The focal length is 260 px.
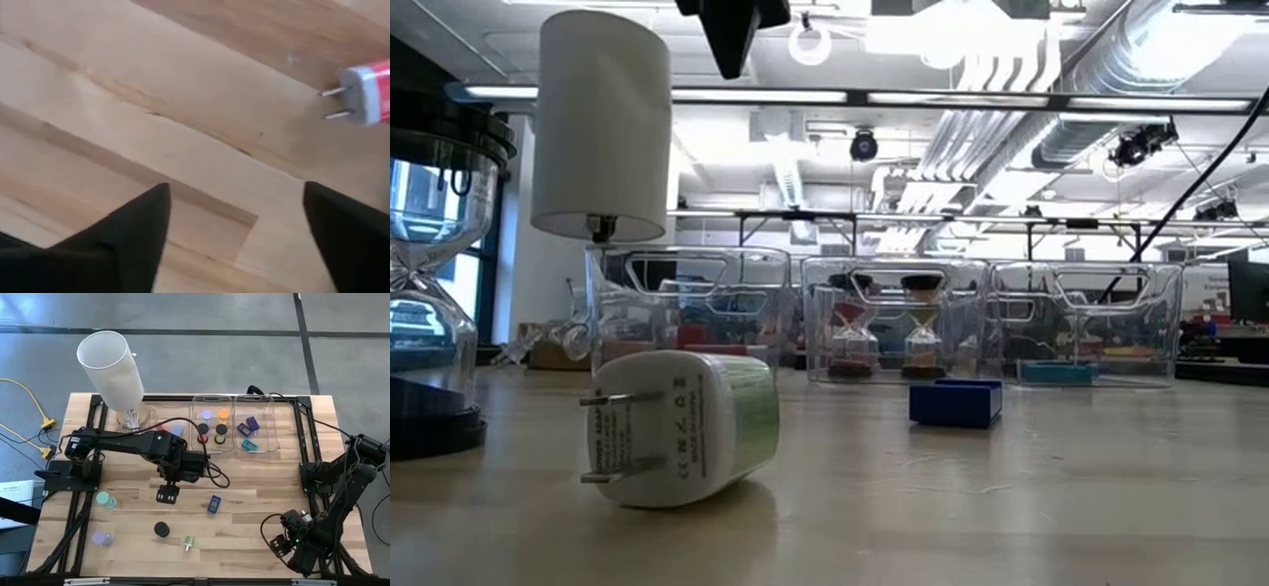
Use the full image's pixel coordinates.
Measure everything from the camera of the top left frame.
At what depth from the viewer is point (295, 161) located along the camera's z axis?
0.526 feet

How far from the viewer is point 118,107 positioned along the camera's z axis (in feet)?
0.550

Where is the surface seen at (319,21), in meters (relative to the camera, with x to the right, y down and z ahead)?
(0.068, -0.068, 0.137)

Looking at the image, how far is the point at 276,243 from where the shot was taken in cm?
17.8

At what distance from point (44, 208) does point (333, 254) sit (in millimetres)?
192

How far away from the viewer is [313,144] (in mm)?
156

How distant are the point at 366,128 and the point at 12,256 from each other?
171 millimetres

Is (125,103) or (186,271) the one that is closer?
(125,103)

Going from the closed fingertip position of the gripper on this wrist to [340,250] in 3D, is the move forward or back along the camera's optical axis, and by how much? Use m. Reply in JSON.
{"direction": "back", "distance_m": 0.031}

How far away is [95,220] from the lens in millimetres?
194

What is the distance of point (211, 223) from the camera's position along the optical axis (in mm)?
181

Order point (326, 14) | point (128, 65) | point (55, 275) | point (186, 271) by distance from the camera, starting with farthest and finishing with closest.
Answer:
point (186, 271)
point (128, 65)
point (326, 14)
point (55, 275)

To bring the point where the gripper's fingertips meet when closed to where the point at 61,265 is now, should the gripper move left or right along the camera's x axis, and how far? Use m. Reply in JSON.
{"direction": "left", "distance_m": 0.041}

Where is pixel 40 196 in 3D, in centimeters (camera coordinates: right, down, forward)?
(-10.9, 3.5, 19.4)

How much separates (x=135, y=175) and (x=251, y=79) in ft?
0.319

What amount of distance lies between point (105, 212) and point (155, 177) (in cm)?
4.7

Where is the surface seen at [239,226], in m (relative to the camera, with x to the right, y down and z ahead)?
(0.031, 0.055, 0.178)

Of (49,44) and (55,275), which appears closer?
(55,275)

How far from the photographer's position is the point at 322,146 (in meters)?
0.155

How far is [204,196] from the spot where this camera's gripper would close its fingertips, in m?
0.071

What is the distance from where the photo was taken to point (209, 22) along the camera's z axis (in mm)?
146

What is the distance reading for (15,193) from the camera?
0.645 ft

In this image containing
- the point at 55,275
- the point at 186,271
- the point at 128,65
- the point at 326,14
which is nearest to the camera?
the point at 55,275

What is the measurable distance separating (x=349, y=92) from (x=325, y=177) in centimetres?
5.5

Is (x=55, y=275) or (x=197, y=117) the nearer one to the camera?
(x=55, y=275)

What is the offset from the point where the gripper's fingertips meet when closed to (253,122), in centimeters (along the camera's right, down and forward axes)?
(1.6, -3.3, 5.0)

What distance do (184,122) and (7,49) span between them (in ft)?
0.381
